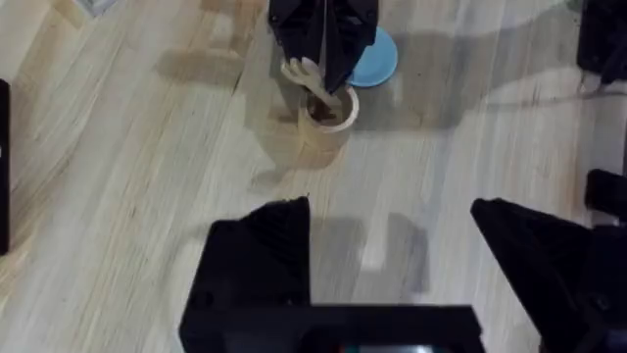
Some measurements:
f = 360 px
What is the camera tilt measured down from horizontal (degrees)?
76 degrees
